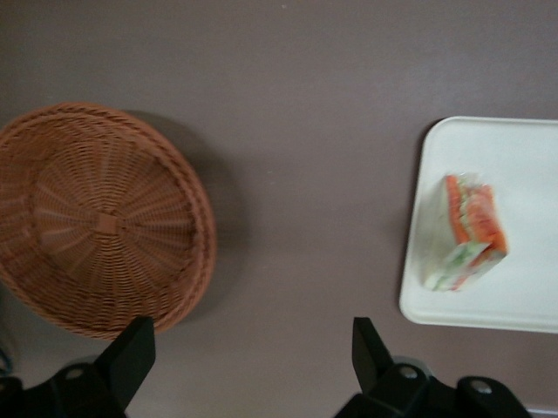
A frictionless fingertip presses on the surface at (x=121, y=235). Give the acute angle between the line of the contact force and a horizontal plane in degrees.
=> 89
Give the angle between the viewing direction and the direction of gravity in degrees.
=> 15
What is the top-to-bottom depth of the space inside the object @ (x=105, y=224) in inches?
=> 2
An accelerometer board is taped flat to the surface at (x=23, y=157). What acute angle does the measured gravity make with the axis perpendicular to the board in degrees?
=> 60
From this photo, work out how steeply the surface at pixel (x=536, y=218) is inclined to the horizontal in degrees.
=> 0
